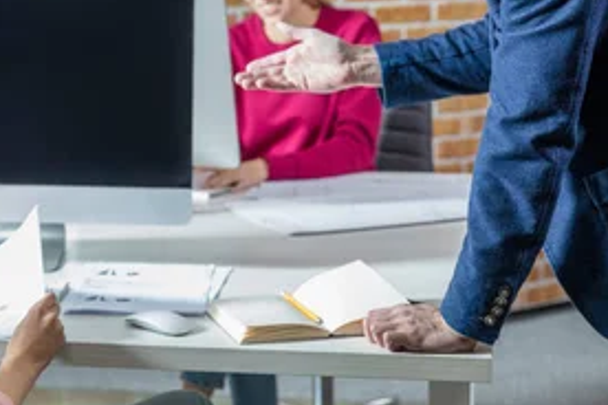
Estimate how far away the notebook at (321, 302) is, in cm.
197.1
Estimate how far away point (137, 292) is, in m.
2.141
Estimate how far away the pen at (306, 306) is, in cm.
199.3
